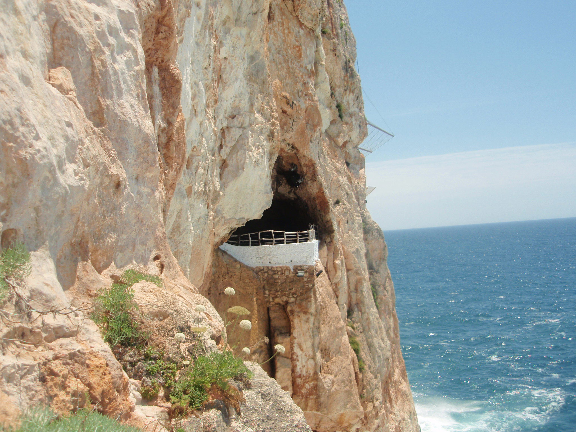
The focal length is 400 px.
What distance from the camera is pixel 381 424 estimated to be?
723 inches

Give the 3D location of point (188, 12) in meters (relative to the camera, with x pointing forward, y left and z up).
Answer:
(9.19, 2.27, 4.63)

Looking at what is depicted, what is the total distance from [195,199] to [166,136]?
2.68 m

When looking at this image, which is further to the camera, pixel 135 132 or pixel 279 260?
pixel 279 260

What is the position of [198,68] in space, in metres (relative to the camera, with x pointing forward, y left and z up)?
(10.59, 2.34, 3.87)

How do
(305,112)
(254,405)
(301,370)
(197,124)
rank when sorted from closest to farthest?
(254,405) < (197,124) < (301,370) < (305,112)

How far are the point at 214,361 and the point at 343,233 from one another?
15.1 metres

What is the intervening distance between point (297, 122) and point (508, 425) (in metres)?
20.6

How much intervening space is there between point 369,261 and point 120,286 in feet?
65.8

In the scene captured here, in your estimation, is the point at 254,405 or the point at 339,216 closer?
the point at 254,405

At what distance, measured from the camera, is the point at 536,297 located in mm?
47906

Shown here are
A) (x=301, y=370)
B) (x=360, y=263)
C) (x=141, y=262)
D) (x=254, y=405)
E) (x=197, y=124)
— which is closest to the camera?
(x=254, y=405)

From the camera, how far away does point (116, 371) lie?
447 cm

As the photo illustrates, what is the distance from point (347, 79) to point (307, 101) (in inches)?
216

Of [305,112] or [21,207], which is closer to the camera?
[21,207]

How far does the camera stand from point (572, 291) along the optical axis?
1973 inches

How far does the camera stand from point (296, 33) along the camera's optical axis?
56.0 feet

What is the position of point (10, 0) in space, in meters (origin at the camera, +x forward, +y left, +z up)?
(4.49, 3.08, 2.39)

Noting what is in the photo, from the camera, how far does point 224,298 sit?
14203mm

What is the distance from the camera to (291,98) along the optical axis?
16.9 meters

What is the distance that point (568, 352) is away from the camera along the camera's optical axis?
3084cm

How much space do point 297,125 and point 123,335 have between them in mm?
13432

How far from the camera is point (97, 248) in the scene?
229 inches
